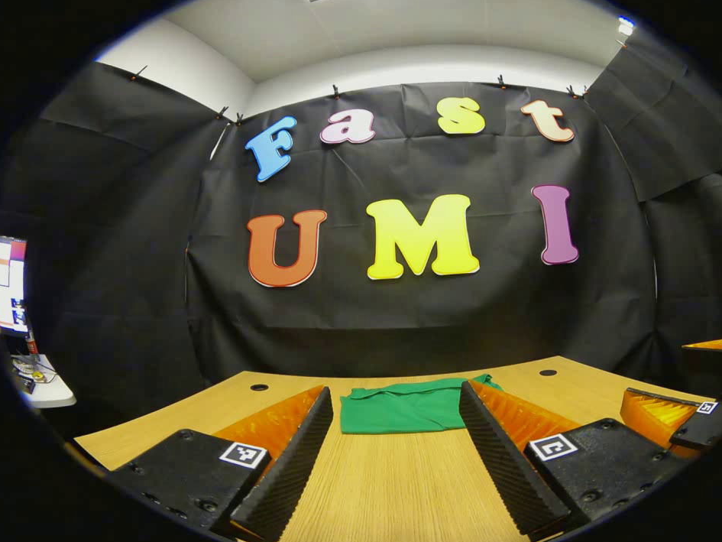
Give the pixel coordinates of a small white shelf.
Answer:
(48, 387)

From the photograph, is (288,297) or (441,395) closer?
(441,395)

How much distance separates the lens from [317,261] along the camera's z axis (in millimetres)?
790

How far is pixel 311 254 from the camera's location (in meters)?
0.798

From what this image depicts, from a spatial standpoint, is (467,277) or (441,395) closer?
(441,395)

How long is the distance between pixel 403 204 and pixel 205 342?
93.9 cm

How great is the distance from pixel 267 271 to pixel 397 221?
1.564 ft

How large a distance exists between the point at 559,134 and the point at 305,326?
131.4 cm

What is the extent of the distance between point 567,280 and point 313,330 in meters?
0.881

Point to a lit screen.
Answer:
[5,284]

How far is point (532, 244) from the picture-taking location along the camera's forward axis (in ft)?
2.092

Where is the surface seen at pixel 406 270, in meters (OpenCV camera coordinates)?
(0.139, -0.003, 0.734)

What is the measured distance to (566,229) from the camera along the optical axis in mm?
606

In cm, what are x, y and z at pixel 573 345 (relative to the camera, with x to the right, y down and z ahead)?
(72.4, 29.6, 57.1)

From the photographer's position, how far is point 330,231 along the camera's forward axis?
800 mm

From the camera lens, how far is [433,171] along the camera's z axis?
2.453 ft

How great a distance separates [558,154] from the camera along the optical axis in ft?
2.000

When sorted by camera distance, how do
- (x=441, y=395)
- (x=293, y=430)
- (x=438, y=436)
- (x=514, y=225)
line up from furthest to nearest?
(x=514, y=225) → (x=441, y=395) → (x=438, y=436) → (x=293, y=430)

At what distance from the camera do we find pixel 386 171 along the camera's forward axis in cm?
77.9
